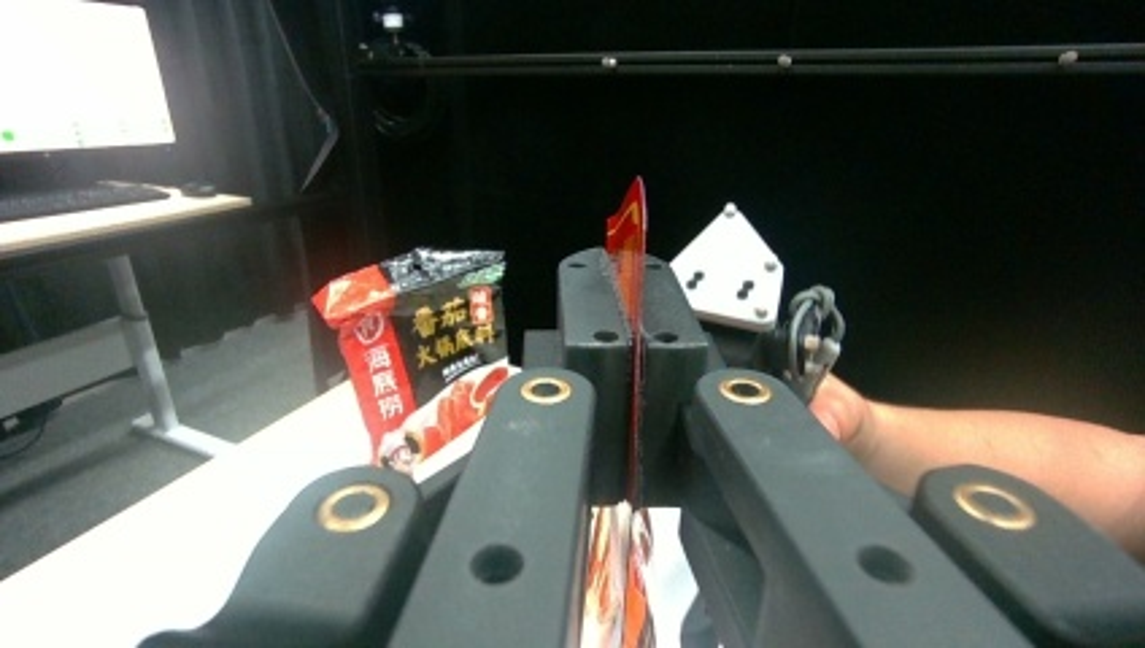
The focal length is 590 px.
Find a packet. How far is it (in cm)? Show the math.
Position in the image: (414, 317)
Endpoints: (399, 257), (465, 431)
Apparent size = sqrt((465 - 399)^2 + (431 - 257)^2) = 186 px
True size: about 15.6 cm
Distance = focal length * true size / apparent size = 590 * 15.6 / 186 = 49.5 cm
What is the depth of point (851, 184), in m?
1.04
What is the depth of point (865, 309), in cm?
110.1
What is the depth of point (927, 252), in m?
1.02
